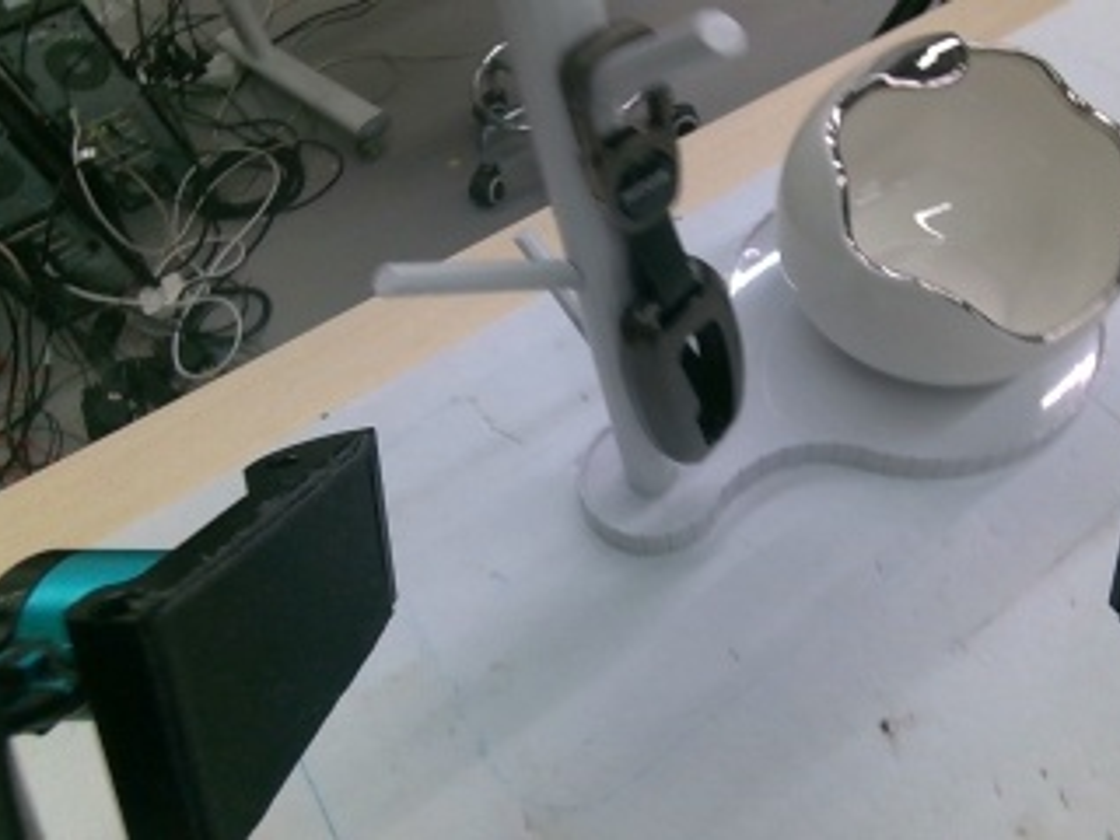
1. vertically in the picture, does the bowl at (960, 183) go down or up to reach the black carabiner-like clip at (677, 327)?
Down
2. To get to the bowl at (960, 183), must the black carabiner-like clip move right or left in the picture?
Right
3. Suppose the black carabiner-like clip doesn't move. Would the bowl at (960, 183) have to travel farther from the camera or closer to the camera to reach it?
Closer
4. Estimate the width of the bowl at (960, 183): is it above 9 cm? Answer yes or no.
Yes
